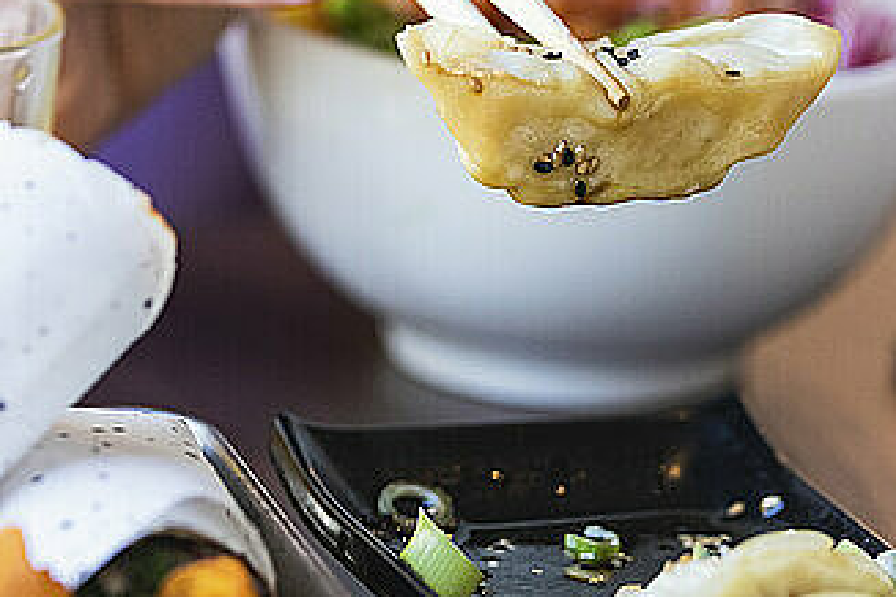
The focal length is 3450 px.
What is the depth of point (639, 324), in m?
0.831
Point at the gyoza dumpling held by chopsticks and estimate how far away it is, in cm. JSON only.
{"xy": [639, 141], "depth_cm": 67.1}
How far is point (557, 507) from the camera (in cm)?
73.8
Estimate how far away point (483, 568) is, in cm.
70.5
